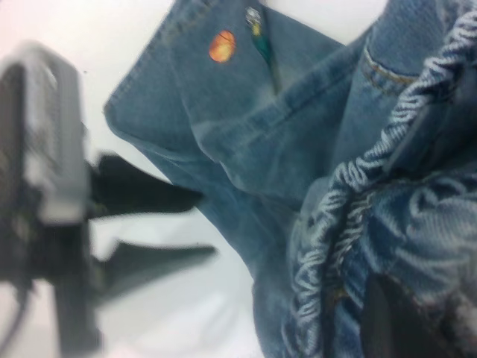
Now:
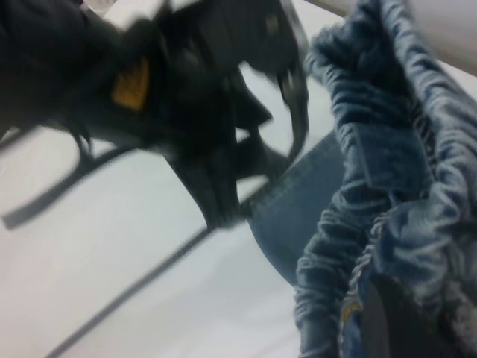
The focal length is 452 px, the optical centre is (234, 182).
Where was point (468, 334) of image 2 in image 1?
on the gripper
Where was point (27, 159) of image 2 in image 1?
out of view
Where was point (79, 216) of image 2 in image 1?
out of view
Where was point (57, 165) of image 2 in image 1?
out of view
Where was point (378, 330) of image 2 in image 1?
on the gripper
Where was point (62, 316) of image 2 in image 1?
out of view
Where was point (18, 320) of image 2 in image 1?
out of view
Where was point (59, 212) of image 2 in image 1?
out of view
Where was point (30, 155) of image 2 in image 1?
out of view
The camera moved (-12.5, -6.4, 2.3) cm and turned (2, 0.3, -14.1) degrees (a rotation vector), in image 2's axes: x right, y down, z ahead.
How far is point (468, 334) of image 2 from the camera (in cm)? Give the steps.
In image 1: it moves with the camera, so can't triangulate
Depth by eye: about 9.8 cm
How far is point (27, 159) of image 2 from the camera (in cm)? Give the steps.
In image 1: out of view, so can't triangulate
Depth by eye: about 72.8 cm
